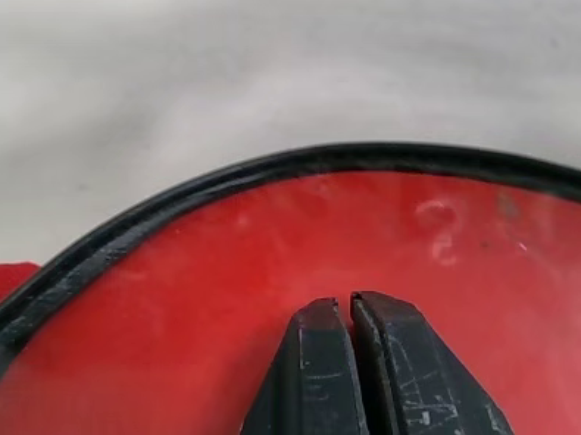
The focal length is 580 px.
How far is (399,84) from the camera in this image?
17.9 centimetres

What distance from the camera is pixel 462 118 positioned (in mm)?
168

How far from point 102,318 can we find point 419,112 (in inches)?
4.23

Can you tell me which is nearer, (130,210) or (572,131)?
(130,210)

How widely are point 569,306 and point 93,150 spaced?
123 millimetres

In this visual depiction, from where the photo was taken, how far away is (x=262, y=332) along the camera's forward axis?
0.354 ft

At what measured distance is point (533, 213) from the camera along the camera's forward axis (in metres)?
0.128

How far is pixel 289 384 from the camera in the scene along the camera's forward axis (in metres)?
0.072

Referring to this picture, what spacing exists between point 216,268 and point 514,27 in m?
0.139

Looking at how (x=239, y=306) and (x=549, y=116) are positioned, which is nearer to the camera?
(x=239, y=306)

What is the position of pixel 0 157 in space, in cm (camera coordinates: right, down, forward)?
(-7.7, -1.6, 15.5)

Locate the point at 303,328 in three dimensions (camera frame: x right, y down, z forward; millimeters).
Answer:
(2, 16, 83)

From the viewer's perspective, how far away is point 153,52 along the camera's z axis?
0.614ft

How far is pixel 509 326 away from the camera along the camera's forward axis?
10.8 cm

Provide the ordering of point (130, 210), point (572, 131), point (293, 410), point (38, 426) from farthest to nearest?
point (572, 131) → point (130, 210) → point (38, 426) → point (293, 410)

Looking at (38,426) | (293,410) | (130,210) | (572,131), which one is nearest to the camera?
(293,410)

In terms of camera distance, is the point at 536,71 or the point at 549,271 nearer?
the point at 549,271

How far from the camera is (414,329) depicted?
0.269 ft

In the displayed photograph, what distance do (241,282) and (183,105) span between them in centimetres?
7.7

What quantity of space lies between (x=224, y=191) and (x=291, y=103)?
0.054 metres

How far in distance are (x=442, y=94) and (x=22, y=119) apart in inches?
4.78

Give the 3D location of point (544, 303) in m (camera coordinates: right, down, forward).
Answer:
(0.049, 0.017, 0.112)

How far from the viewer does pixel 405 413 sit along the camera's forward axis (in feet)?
0.215
